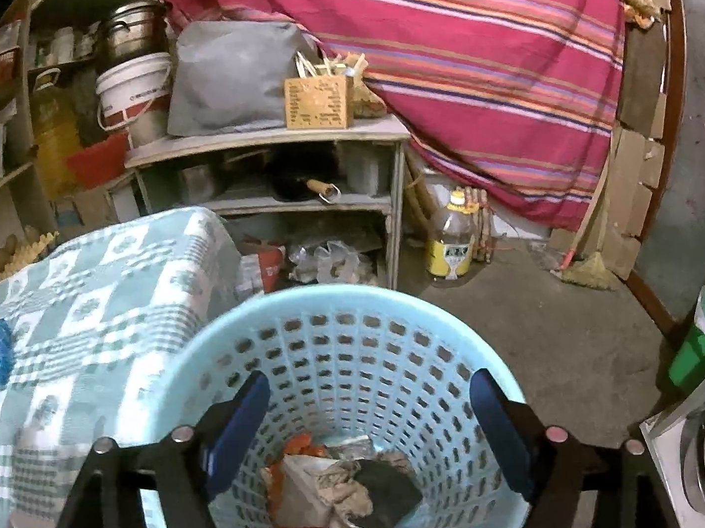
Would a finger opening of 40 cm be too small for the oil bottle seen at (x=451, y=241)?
no
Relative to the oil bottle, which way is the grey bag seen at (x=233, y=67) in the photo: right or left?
left
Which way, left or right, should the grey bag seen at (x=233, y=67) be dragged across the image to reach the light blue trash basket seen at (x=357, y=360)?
right
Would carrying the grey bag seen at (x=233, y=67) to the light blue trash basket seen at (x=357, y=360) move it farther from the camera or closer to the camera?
closer
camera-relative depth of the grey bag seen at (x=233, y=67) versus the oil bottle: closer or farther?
closer
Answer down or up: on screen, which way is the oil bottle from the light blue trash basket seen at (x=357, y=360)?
up
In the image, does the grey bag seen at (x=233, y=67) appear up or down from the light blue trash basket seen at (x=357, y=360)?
up
